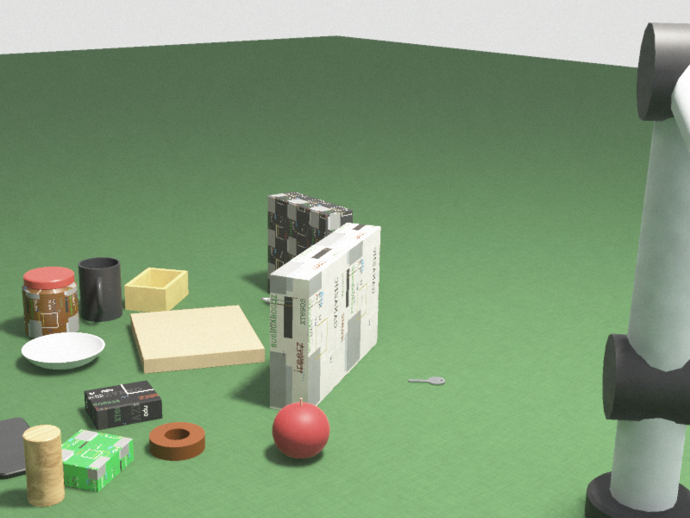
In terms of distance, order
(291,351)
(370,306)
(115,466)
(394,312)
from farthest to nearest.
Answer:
(394,312)
(370,306)
(291,351)
(115,466)

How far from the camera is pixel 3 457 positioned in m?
1.248

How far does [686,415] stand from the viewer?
106.3cm

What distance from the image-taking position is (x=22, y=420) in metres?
1.344

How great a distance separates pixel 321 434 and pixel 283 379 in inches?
6.25

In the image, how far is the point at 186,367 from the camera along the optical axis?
153.7 centimetres

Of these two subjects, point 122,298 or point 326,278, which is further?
point 122,298

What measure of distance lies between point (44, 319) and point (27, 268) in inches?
16.26

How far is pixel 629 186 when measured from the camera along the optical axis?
2832 mm

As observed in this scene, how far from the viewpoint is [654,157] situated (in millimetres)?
1002

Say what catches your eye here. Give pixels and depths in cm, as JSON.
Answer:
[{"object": "tray", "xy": [156, 296], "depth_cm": 176.6}, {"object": "box", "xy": [94, 459], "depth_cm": 120.1}, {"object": "mug", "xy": [100, 289], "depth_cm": 167.7}]

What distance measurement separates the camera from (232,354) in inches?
61.12

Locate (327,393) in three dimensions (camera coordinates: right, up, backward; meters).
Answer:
(-0.025, -0.193, -1.460)

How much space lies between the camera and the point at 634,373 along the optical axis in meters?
1.058

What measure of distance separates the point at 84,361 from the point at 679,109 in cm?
95.4

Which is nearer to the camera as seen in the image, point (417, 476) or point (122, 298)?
point (417, 476)

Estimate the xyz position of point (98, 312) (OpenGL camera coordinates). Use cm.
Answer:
(-41.0, -8.8, -169.2)

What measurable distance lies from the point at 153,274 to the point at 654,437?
3.454ft
